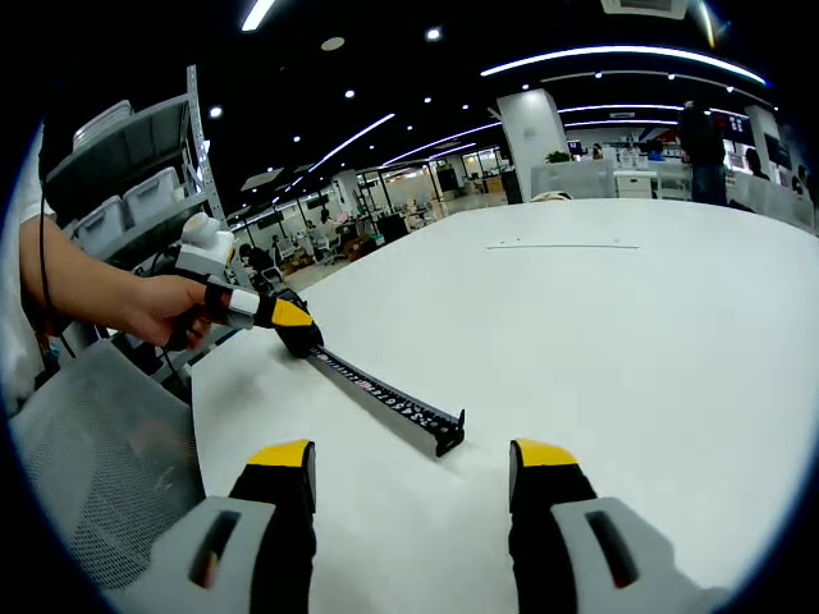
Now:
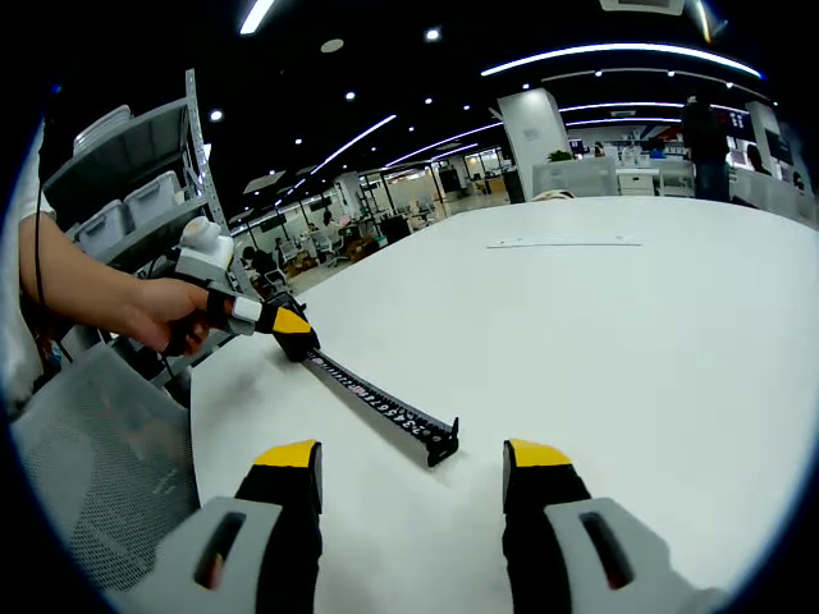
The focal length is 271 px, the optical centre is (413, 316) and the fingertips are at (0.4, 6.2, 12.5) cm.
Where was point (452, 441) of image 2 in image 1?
[458, 432]
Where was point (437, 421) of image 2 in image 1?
[444, 413]
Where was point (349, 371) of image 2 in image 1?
[355, 367]
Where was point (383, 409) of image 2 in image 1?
[390, 403]
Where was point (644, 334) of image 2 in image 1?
[640, 333]
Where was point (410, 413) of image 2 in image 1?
[417, 406]
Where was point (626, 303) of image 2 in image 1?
[623, 304]
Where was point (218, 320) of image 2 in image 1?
[218, 314]
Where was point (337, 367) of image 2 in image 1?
[342, 363]
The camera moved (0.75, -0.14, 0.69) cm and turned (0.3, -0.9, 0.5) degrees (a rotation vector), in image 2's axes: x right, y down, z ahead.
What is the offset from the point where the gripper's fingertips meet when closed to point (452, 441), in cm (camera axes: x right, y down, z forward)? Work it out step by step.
Same point in image 1: (458, 432)
Lens distortion: small
Without the rotation = (458, 432) rotated by (-0.3, 0.9, -0.5) degrees = (464, 434)
Parallax in x = 464 - 452 = 12 px
Pixels from centre = 464 - 413 = 51 px
Depth = (focal length * move right - pixels from centre * move ahead) / parallax = (271 * 0.75 - 51 * 0.69) / 12 = (203.25 - 35.19) / 12 = 168.06 / 12 = 14.0 cm
Right of the camera: about 2.2 cm
Down from the camera: about 7.1 cm
Offset = (right, down, depth) - fingertips = (2.2, 7.1, 14.0) - (0.4, 6.2, 12.5) = (1.8, 0.9, 1.5) cm
Between the fingers? maybe
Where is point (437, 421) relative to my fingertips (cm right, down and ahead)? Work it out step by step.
Same point in image 1: (444, 413)
Lens distortion: small
Without the rotation = (444, 413) rotated by (-0.3, 0.9, -0.5) degrees = (449, 415)
Parallax in x = 449 - 437 = 12 px
Pixels from centre = 449 - 413 = 36 px
Depth = (focal length * move right - pixels from centre * move ahead) / parallax = (271 * 0.75 - 36 * 0.69) / 12 = (203.25 - 24.84) / 12 = 178.41 / 12 = 14.9 cm
Right of the camera: about 1.4 cm
Down from the camera: about 6.0 cm
Offset = (right, down, depth) - fingertips = (1.4, 6.0, 14.9) - (0.4, 6.2, 12.5) = (1.0, -0.2, 2.4) cm
Between the fingers? no
